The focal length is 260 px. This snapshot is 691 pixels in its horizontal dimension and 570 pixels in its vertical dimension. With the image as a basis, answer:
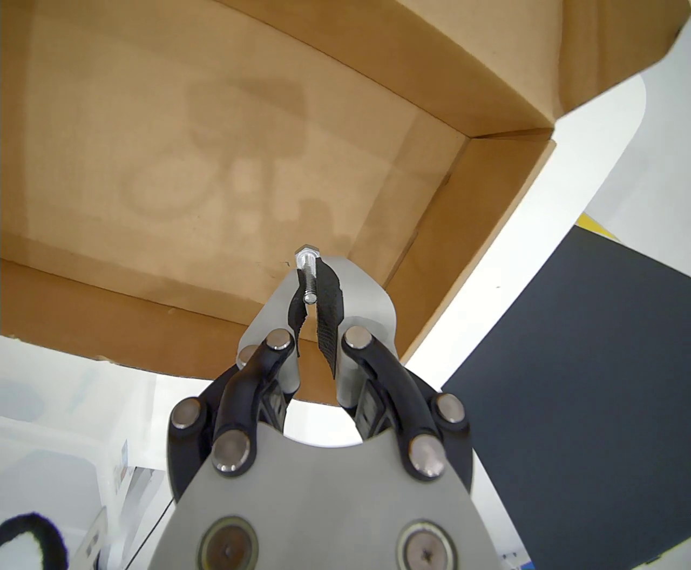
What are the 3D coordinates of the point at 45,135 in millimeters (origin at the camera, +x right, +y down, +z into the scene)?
(-173, -86, 147)

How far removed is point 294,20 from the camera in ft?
0.394

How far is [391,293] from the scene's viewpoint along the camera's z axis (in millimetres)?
209

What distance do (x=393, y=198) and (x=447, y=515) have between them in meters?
0.173

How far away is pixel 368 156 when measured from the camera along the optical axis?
170 mm

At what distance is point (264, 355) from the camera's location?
0.082 metres

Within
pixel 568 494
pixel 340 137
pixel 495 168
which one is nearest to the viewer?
pixel 495 168

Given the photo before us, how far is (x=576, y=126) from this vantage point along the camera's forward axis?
174 millimetres

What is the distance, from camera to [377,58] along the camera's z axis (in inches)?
4.89

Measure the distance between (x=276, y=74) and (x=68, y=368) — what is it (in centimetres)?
31.1

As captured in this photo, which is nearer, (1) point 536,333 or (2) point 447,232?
(2) point 447,232

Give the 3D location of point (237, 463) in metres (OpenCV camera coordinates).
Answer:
(-0.019, 0.040, 0.054)

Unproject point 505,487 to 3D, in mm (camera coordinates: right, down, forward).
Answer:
(506, 603, 673)

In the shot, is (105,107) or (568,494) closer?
(105,107)

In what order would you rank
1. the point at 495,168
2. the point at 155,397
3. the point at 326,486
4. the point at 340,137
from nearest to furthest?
1. the point at 326,486
2. the point at 495,168
3. the point at 340,137
4. the point at 155,397

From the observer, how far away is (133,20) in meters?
0.126

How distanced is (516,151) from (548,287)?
88.3cm

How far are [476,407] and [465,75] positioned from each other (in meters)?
1.038

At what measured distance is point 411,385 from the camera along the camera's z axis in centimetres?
7.3

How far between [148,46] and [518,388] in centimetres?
103.3

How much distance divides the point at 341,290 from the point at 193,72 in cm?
14.9

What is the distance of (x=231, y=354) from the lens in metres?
0.193

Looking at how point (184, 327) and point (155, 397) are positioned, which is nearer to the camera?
point (184, 327)
